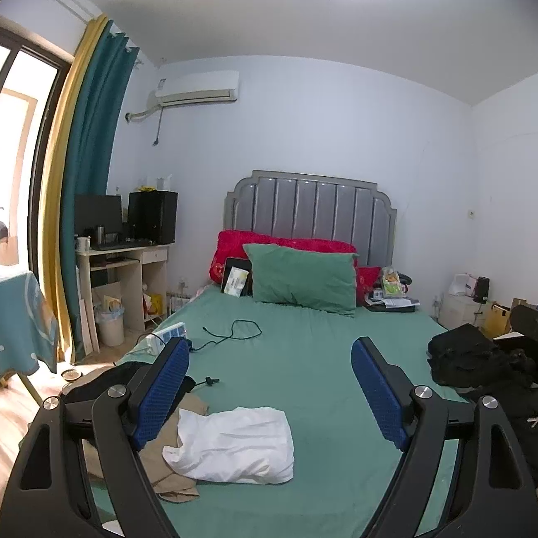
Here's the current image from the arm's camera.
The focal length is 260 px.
Prompt: What's the real length of the green pillow, longest dimension? Give it in centimetres. A rough figure will do.
Response: Around 62 centimetres, longest side.

Prompt: Does the green pillow fit in 20 centimetres of space side to side?
Response: no

Prompt: The green pillow or the white garment located at [242, 445], which one's closer?
Response: It looks like the white garment is nearer.

Prompt: Now find how far the black garment located at [464, 361] is from the green bed sheet located at [294, 368]. Give it in centimetres. A rough figure will do.
Response: That's roughly 63 centimetres.

Prompt: How far away from the viewer does the beige garment located at [164, 477] sit? Give it in centimetres. A rough figure will do.
Response: Estimated at 31 centimetres.

